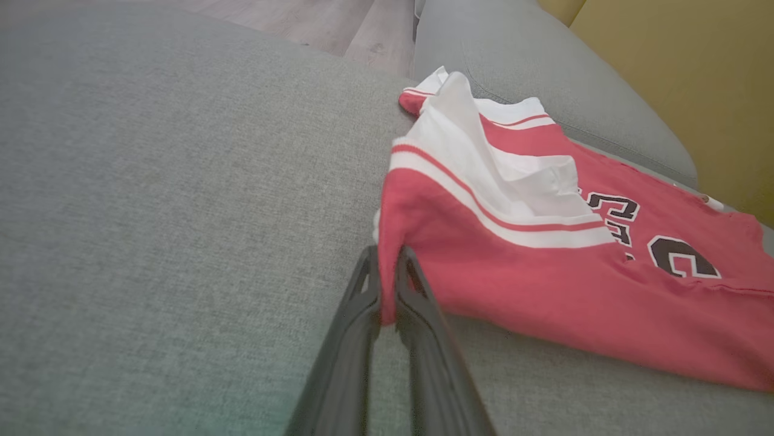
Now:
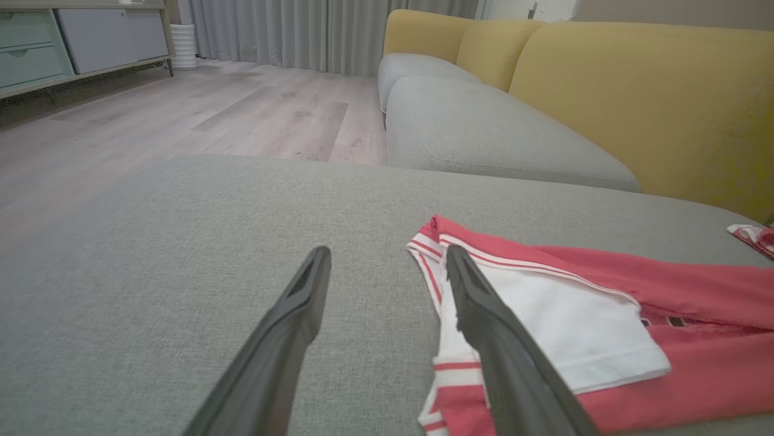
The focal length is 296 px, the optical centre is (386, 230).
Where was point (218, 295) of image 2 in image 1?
[87, 271]
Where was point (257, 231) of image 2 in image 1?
[198, 147]
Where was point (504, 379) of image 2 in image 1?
on the gripper
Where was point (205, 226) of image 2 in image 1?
[109, 118]
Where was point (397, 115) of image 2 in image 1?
[436, 22]
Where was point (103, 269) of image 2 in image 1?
out of view
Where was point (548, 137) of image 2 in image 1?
[619, 98]
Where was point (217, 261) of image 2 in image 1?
[107, 193]
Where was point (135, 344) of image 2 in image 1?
out of view
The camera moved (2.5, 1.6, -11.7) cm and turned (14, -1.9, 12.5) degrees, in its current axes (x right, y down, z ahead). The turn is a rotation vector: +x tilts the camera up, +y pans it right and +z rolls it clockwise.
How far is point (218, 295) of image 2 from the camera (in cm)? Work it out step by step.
Match in image 1: (87, 271)
Lens distortion: too large to triangulate
Estimated depth ~ 21.8 cm
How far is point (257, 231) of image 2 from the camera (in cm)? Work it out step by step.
Match in image 1: (198, 147)
Lens distortion: small
With the camera's turn undone = (198, 147) rotated by (-14, 1.9, -12.5) degrees = (210, 261)
Shift in x = 210 - 257 = -47 px
Pixels from centre = 210 - 386 = -176 px
Depth = (focal length * move right - pixels from centre * move ahead) / shift = (296 * 2.5 - (-176) * (-11.7)) / (-47) = (740 - 2059.2) / (-47) = -1319.2 / (-47) = 28.1 cm
